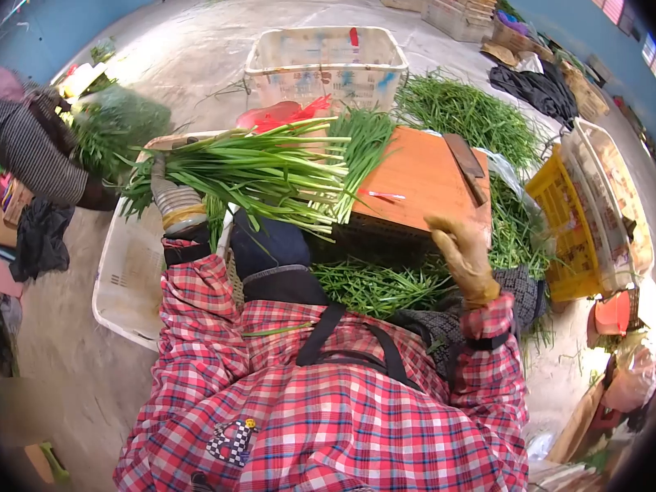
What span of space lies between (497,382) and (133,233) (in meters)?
1.013

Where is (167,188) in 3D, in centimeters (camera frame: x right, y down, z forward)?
(-22.0, -7.7, 28.8)

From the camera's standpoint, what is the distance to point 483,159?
2.265ft

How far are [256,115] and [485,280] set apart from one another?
3.360 feet

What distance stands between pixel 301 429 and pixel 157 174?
1.192 ft

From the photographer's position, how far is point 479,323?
0.278m

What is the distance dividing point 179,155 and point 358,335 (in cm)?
38.6

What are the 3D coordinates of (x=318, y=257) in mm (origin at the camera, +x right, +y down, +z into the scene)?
(-33, 41, 869)

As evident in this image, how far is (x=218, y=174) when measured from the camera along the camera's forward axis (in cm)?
29.8

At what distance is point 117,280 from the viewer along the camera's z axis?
0.590m

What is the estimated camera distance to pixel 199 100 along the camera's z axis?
1.194 meters

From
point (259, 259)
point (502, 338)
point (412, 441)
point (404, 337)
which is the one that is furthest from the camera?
point (259, 259)

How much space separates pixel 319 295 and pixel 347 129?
0.500 metres

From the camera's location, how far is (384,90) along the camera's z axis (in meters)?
0.905

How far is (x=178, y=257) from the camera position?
0.279m

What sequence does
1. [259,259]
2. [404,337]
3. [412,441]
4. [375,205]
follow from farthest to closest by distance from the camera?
[375,205] → [259,259] → [404,337] → [412,441]

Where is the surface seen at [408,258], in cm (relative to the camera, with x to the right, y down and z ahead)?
(25.8, 4.1, 78.2)

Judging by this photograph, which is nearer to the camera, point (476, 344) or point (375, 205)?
point (476, 344)

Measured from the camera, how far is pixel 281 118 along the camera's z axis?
35.72 inches

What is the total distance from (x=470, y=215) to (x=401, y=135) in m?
0.326

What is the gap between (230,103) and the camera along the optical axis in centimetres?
116.9

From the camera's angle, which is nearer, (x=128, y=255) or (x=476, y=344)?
(x=476, y=344)
